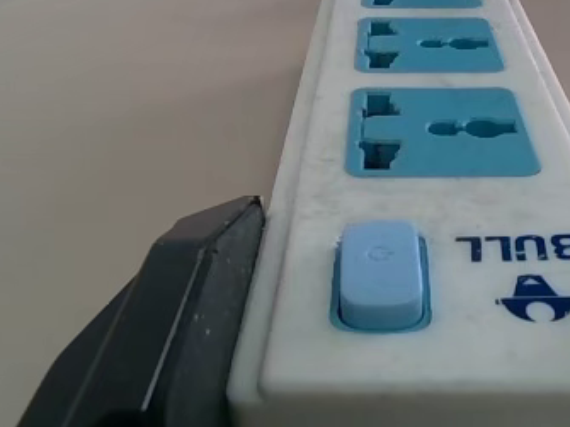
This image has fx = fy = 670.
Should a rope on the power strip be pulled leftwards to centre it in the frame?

yes

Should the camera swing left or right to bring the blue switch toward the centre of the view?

right

